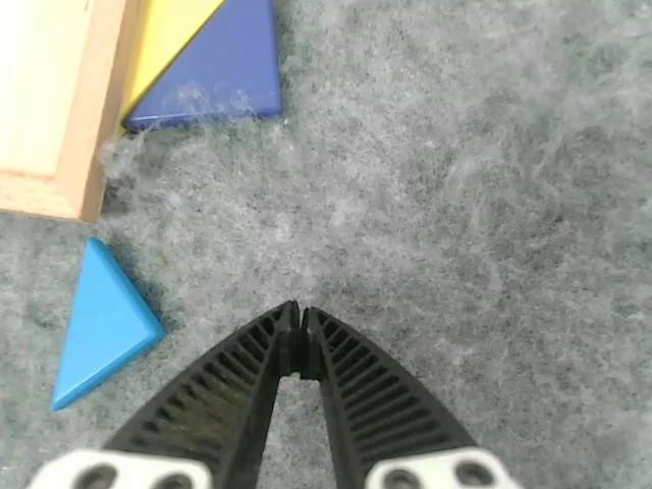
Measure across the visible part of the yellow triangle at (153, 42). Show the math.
True span ~ 1.5 cm
Edges: (136, 28), (173, 59)
Apparent span = sqrt((173 - 136)**2 + (59 - 28)**2) = 48 px
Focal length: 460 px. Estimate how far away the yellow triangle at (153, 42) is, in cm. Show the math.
Distance = focal length * true span / apparent span = 460 * 1.5 / 48 = 14.4 cm
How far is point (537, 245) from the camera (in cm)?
14.4
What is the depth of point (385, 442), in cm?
8.1
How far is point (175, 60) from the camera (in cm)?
13.9
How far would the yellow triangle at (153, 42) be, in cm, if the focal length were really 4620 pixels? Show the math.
Distance = focal length * true span / apparent span = 4620 * 1.5 / 48 = 144.4 cm
